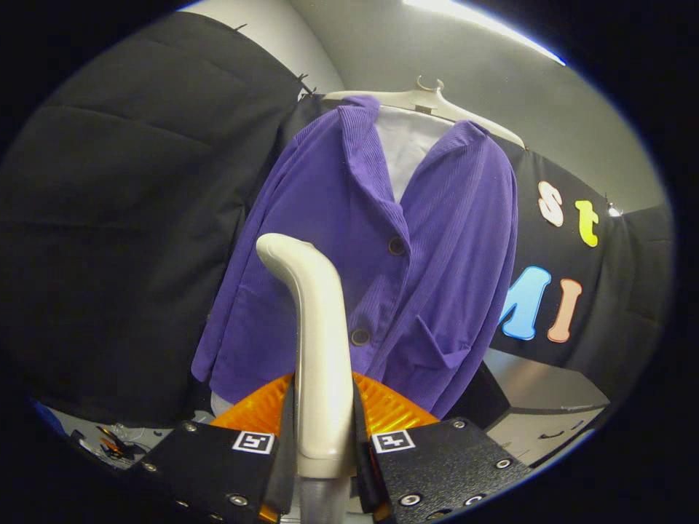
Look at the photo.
pixel 433,426 distance to camera ... 6.4 centimetres
pixel 521,228 camera depth ... 75.8 centimetres
Distance (pixel 421,118, pixel 521,228) ... 73.8 centimetres
